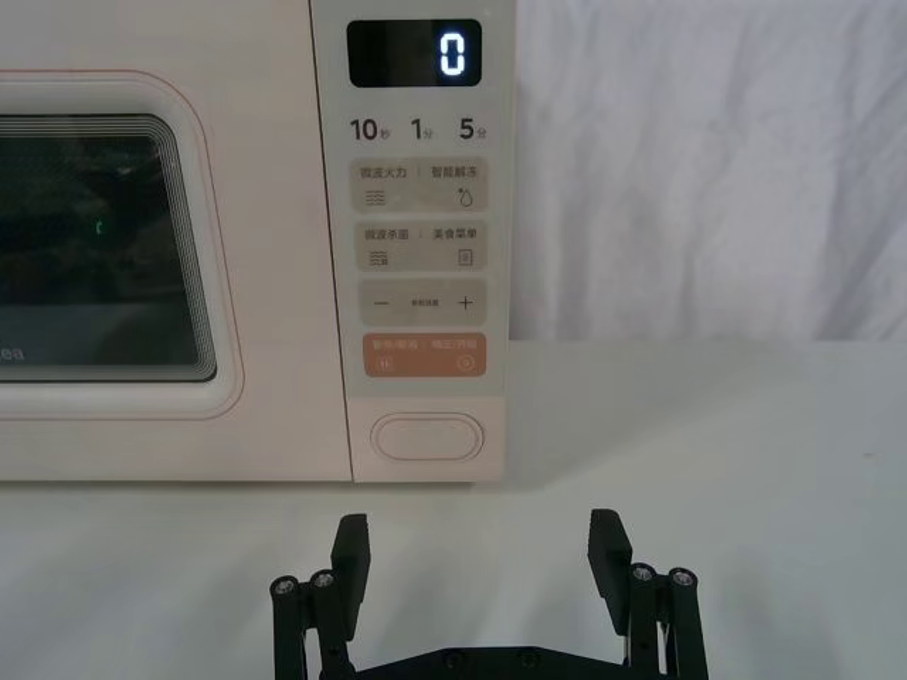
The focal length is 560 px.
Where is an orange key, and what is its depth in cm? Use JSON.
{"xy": [425, 354], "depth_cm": 26.7}
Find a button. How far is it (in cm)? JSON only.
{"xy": [428, 438], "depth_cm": 28.6}
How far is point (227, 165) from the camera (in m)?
0.236
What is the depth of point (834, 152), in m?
0.514
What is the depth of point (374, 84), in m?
0.222
